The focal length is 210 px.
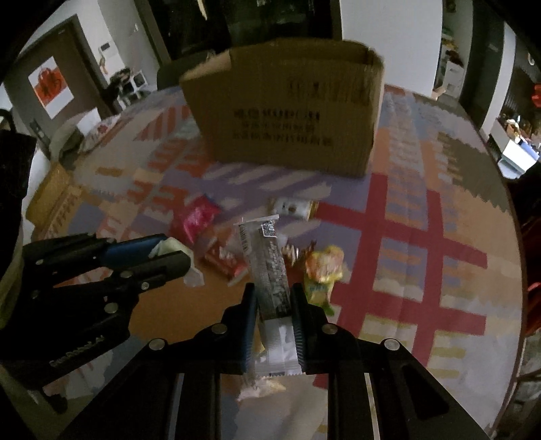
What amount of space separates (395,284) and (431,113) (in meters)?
0.448

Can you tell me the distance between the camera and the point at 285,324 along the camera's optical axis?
110 millimetres

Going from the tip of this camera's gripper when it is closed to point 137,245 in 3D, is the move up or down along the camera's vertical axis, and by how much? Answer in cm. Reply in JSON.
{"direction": "up", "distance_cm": 2.8}

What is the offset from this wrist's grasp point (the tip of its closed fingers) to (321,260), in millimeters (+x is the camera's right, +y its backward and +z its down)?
(44, -64, -10)

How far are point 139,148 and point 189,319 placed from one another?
1.483 feet

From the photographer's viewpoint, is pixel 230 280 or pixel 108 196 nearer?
pixel 230 280

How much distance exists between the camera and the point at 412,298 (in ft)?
0.570

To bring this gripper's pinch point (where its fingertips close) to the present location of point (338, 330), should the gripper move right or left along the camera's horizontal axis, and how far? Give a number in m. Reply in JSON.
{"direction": "right", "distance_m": 0.026}

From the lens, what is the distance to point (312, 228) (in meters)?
0.232

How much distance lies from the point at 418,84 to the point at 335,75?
4.392 ft

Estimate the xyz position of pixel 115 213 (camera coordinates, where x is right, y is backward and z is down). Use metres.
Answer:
(-0.301, -0.312, -0.037)

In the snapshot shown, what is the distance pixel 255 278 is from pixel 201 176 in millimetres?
243

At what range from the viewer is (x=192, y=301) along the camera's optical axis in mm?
211

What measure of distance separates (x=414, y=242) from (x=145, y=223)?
0.371 meters

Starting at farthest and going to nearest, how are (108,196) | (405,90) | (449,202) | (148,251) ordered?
1. (405,90)
2. (108,196)
3. (449,202)
4. (148,251)

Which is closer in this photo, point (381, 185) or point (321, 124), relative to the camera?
point (321, 124)

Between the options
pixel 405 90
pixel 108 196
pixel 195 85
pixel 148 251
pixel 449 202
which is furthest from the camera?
pixel 405 90

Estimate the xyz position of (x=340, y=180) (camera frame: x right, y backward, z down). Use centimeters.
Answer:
(8.8, -26.0, -6.9)

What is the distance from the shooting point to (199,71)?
0.209 meters

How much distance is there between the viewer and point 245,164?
302 mm

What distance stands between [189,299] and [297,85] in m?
0.252

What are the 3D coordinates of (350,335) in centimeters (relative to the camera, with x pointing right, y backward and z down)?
(3.1, -7.3, 4.1)

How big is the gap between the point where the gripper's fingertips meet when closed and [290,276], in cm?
8.1

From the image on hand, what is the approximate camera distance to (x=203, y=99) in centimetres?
20.7

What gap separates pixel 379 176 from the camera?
0.255 meters

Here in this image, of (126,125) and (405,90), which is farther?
(126,125)

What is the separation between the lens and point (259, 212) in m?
0.254
